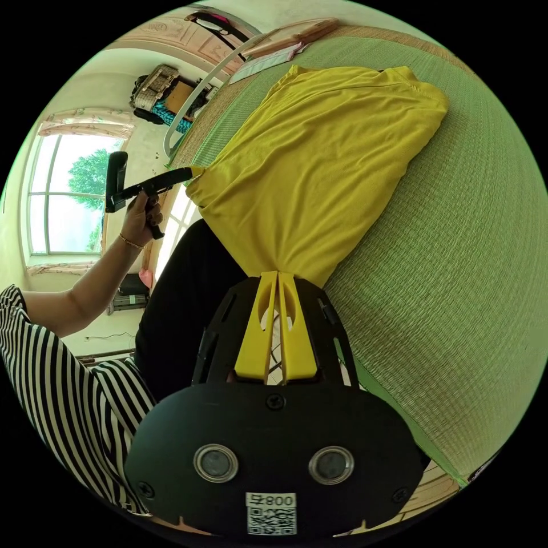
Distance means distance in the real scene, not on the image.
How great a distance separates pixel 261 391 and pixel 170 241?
291.4 centimetres

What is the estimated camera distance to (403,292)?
0.548 ft

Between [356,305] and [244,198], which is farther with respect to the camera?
[244,198]

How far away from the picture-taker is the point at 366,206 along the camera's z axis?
173mm

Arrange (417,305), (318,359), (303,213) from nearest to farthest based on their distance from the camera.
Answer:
(318,359), (417,305), (303,213)

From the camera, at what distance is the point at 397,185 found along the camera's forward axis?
169 mm

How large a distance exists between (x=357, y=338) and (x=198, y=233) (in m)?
0.38

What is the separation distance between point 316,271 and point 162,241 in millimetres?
3252

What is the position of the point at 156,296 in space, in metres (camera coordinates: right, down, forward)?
(-0.294, 0.042, 0.326)

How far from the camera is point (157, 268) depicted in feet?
8.92

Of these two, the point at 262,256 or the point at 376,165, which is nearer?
the point at 376,165

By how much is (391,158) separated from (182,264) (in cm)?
43.1

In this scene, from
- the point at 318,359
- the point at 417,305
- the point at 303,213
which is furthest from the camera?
the point at 303,213

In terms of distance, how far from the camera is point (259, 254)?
0.26m

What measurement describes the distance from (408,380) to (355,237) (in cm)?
20.6

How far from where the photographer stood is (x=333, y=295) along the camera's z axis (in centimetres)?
21.7

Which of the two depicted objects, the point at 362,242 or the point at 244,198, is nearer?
the point at 362,242

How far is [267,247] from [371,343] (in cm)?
20.8

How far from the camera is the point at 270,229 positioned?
0.25 m

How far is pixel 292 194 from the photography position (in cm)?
23.4

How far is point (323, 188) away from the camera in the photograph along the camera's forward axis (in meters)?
0.21

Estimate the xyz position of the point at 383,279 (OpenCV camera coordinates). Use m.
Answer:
(0.135, 0.000, 0.183)

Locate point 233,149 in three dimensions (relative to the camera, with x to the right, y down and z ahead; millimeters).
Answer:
(-105, -307, 303)
